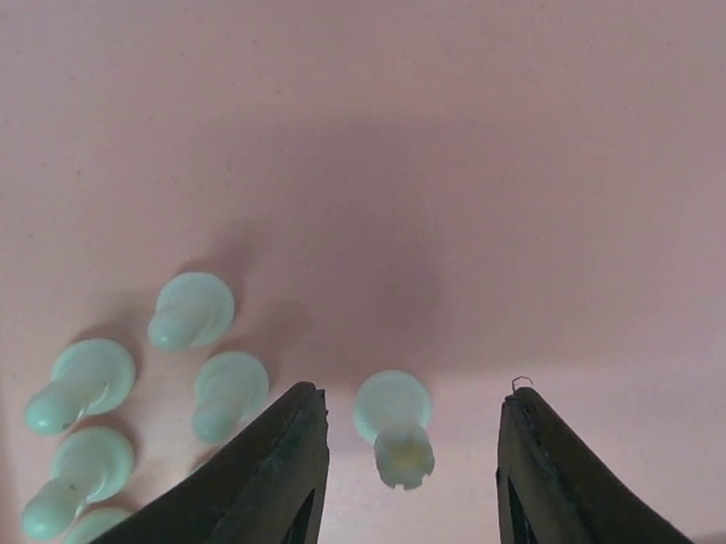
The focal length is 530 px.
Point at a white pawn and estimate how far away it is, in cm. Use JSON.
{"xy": [94, 371], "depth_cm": 10.6}
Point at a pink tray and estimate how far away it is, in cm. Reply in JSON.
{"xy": [476, 149], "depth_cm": 12.1}
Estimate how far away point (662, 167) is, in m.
0.128
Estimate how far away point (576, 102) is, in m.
0.124
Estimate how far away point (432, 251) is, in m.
0.122
